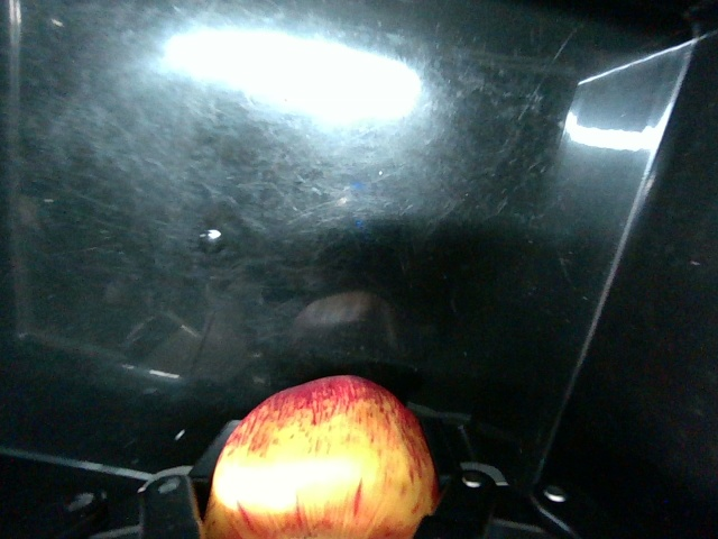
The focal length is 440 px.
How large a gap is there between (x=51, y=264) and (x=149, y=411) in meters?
0.07

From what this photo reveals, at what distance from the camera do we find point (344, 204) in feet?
0.52

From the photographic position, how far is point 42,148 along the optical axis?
15.5 cm

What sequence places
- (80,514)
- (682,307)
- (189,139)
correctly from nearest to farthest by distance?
1. (80,514)
2. (682,307)
3. (189,139)

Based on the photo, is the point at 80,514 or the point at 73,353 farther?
the point at 73,353

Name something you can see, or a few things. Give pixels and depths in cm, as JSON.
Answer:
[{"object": "small red-and-yellow streaked apple", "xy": [323, 459], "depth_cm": 10.5}]

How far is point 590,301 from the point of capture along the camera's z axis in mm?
165

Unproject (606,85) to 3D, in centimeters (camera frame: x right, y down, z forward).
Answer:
(8.3, -6.4, 14.6)

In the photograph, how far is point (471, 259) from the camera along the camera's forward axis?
163 mm

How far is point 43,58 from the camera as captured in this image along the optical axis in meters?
0.15

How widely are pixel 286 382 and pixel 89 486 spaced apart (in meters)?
0.10

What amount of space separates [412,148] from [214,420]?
0.441ft

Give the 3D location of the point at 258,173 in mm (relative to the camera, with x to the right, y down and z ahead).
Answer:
(-37, -36, 156)

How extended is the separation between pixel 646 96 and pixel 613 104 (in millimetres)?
11

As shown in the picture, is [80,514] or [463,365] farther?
[463,365]

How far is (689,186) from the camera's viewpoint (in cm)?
13.6

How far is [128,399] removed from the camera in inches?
7.03

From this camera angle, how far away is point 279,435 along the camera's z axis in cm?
11.3
